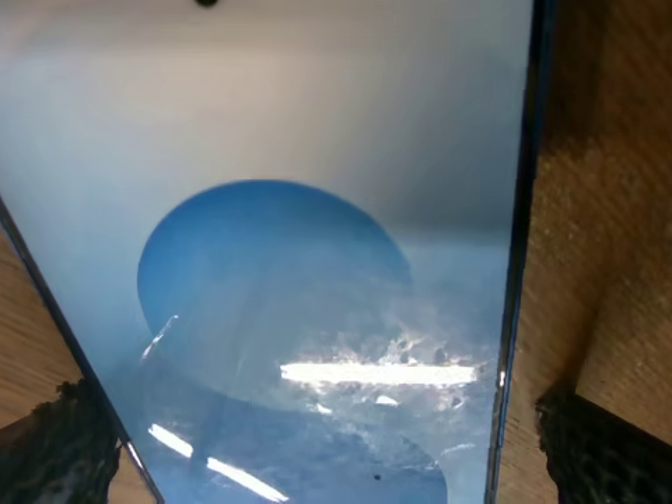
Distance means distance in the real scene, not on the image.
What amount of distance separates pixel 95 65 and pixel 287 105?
0.03 m

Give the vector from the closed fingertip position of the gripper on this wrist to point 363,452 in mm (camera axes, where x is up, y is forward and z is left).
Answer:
(-11, 7, -6)

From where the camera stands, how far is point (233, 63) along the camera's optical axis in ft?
0.20

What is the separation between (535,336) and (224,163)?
0.220ft

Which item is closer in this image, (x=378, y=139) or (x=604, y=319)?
(x=378, y=139)

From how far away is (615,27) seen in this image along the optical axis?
0.06 m

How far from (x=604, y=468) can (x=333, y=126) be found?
0.08 meters

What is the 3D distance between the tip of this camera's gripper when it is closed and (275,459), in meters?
0.02

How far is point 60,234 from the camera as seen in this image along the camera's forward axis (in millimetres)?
75

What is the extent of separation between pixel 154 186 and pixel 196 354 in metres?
0.04

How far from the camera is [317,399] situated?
9.3 cm

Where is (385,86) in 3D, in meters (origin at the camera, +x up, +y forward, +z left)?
(0.023, 0.062, -0.007)

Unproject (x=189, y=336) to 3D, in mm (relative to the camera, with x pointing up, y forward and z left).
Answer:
(-16, 85, 27)

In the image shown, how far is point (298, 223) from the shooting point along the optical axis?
2.85 inches

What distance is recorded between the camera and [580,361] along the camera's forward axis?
92 mm

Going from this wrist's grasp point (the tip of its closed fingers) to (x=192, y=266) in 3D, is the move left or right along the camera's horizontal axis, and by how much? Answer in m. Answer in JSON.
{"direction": "left", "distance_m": 0.024}

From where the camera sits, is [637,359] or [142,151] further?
[637,359]

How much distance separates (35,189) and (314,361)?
0.06 meters

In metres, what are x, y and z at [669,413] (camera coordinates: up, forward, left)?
(-0.037, 0.101, -0.075)

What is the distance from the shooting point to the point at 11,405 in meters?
0.10

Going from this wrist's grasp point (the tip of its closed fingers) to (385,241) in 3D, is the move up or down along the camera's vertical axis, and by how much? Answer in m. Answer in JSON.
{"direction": "up", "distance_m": 0.036}

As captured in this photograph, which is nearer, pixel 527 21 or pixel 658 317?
pixel 527 21

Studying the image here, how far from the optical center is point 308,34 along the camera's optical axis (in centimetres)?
5.9

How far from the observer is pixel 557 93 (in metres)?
0.07
